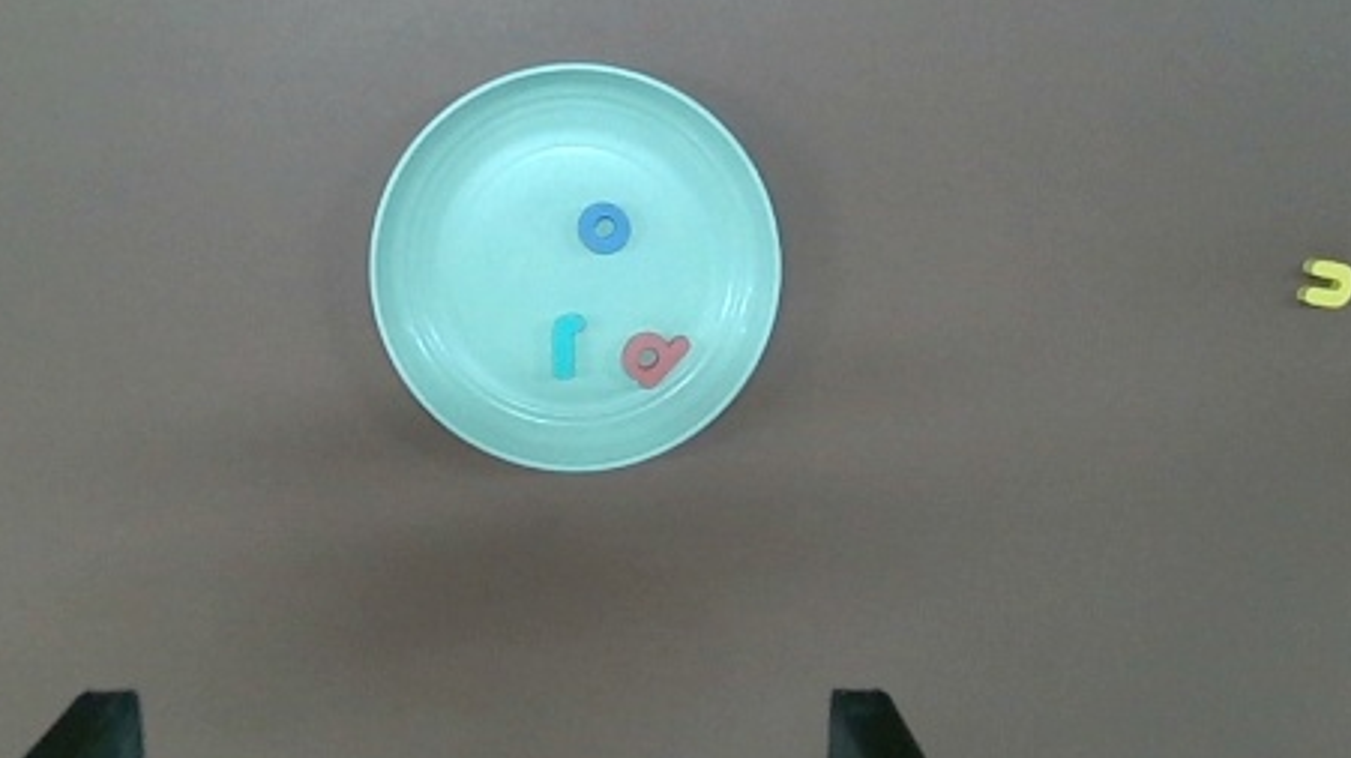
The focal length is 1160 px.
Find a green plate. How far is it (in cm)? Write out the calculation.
Pixel: (570, 190)
Endpoints: (369, 266), (780, 266)
Span in the image = 780 − 369 = 411 px
True span ≈ 19.7 cm
Distance from the camera = focal length × true span / span in the image = 1160 × 19.7 / 411 = 55.6 cm
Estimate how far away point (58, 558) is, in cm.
59.8
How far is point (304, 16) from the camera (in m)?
0.56
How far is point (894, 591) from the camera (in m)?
0.61
